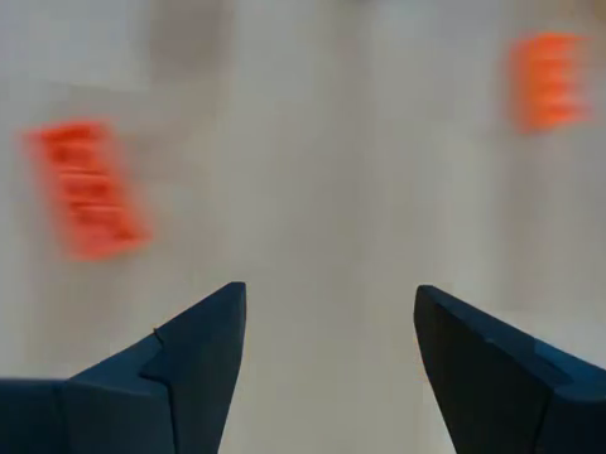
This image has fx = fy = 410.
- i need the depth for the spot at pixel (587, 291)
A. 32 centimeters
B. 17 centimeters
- A. 32 centimeters
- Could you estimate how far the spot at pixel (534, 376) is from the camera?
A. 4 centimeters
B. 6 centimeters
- B. 6 centimeters
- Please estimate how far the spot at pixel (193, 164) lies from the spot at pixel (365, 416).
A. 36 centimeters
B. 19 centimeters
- B. 19 centimeters
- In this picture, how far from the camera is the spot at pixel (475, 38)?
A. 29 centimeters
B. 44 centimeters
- A. 29 centimeters
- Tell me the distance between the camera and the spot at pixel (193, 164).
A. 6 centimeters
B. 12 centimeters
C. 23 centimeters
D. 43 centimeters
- C. 23 centimeters
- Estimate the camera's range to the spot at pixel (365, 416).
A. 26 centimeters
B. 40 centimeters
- A. 26 centimeters
